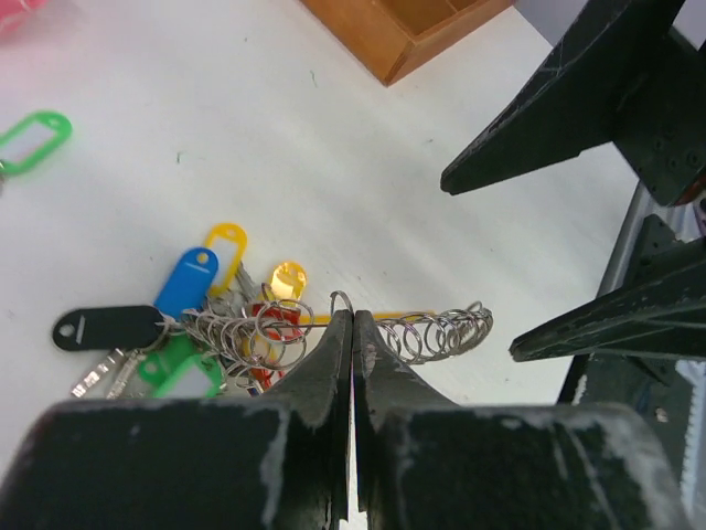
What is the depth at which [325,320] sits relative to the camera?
263 millimetres

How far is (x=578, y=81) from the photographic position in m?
0.15

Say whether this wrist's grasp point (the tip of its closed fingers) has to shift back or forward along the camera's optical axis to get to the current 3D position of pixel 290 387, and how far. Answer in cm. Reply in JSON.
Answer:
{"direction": "back", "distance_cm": 6.6}

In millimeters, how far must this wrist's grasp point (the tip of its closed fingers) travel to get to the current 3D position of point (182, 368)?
113

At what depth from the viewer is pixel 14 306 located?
0.653ft

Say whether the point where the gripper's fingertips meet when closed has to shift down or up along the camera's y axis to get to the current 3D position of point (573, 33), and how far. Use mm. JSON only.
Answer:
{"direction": "up", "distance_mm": 98}

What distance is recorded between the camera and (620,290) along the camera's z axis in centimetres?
12.2

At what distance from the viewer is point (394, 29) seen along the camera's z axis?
0.34 meters

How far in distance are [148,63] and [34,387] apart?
210 millimetres

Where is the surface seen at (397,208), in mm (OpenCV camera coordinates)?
(29, -42, 327)

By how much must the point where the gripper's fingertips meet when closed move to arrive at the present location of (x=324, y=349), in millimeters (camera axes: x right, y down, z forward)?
(-6, 2, -44)

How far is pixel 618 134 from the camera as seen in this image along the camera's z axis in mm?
180

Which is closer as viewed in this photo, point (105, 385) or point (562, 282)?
point (105, 385)

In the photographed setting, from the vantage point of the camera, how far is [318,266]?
27.8 cm

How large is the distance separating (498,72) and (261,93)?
28.9 cm

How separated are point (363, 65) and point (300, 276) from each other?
21.8 cm

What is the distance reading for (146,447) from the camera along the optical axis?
0.103 feet

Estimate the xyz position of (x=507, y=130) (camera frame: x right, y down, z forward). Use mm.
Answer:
(56, -50, 161)

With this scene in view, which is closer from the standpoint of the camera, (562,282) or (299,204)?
(299,204)

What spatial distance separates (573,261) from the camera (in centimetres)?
39.7

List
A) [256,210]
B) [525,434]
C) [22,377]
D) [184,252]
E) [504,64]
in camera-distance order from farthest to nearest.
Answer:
[504,64] > [256,210] > [184,252] > [22,377] > [525,434]

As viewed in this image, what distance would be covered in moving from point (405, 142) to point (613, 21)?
0.23 meters

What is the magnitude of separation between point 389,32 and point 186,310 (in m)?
0.27

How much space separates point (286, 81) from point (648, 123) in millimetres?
252

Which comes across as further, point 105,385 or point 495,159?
point 105,385

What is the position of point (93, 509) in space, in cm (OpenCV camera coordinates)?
(-1.8, 1.7, 2.9)

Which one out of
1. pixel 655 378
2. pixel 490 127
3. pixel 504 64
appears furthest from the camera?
pixel 504 64
